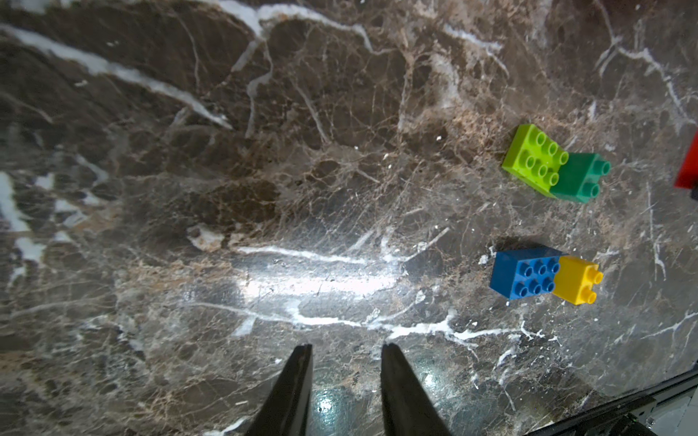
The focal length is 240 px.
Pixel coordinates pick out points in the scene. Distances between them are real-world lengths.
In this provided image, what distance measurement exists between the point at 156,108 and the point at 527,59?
0.749ft

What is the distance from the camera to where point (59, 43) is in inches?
3.74

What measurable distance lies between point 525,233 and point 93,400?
1.024ft

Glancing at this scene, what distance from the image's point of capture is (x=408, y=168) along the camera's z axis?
0.159m

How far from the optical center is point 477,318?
0.714ft

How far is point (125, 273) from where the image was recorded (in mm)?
120

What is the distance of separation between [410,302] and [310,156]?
4.97 inches

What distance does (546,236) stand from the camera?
0.222 metres

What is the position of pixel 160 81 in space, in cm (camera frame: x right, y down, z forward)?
(-8.2, -5.7, 10.8)

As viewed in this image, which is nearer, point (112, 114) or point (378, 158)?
point (112, 114)

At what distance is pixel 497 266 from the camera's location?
0.205m

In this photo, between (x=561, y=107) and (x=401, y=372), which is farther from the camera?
(x=561, y=107)

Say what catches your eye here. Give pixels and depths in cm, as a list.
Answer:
- yellow brick (575, 279): 19.4 cm
- dark-green brick (578, 177): 17.9 cm
- blue brick (524, 273): 18.7 cm
- lime brick (534, 158): 17.9 cm

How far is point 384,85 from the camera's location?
0.141 meters

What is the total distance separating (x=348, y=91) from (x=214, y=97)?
0.222 feet

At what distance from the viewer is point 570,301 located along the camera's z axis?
19.7cm

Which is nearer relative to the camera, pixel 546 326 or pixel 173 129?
pixel 173 129

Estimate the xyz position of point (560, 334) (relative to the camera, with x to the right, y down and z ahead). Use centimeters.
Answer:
(23.9, 12.1, 27.1)
